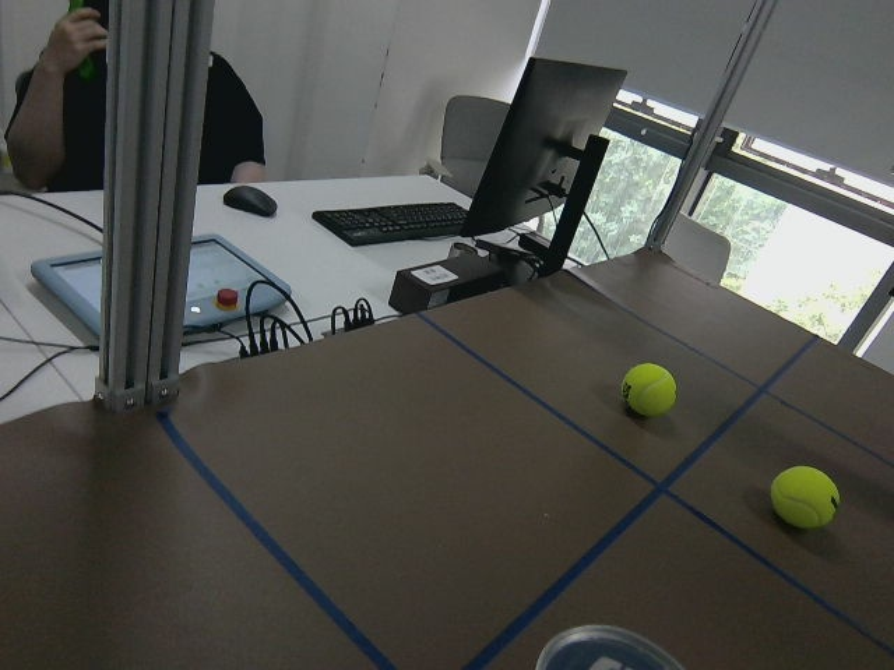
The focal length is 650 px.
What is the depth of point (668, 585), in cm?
62.2
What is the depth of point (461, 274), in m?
1.167
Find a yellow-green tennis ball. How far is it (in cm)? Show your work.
Location: (805, 496)
Edge pixels: (805, 466), (805, 528)
Size in the image = 528 - 466 = 62 px
Real size ~ 6.9 cm
Distance = focal length * real size / size in the image = 650 * 6.9 / 62 = 72.3 cm
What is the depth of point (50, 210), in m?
1.126
